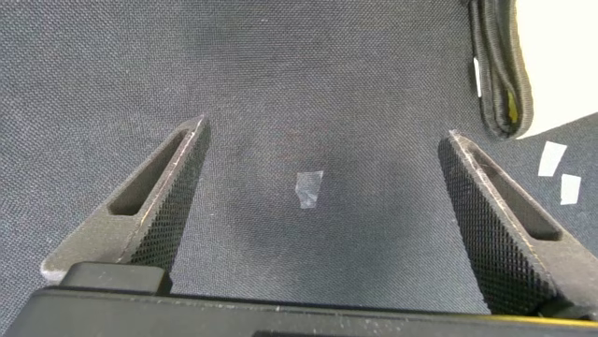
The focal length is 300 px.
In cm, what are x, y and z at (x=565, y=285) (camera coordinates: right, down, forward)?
(6.2, 2.7, 6.8)

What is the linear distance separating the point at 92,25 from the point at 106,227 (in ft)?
0.476

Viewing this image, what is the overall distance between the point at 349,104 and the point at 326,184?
56mm

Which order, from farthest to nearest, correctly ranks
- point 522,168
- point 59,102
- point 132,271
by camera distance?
point 522,168 > point 59,102 > point 132,271

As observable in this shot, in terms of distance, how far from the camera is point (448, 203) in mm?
227

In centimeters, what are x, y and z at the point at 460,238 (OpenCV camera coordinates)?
(13.0, 5.5, 23.4)

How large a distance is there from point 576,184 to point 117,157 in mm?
348

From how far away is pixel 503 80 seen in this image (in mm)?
211

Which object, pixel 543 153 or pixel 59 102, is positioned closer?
pixel 59 102

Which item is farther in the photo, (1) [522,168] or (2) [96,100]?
(1) [522,168]

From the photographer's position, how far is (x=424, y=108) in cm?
21.3

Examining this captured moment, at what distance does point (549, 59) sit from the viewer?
0.205 metres

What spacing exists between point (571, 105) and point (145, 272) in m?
0.282

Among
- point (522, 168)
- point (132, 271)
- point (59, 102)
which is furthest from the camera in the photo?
point (522, 168)

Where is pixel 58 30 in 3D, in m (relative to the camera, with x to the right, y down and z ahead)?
(-0.129, -0.075, 0.164)

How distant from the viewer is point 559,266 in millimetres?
72

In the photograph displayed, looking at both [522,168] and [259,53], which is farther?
[522,168]

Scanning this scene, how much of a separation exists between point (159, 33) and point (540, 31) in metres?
0.246

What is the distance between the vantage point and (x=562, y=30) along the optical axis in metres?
0.205

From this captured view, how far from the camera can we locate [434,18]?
205mm

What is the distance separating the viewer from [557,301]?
6.8 centimetres

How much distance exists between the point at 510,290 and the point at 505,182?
0.111ft

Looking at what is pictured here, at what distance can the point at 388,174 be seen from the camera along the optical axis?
0.214m
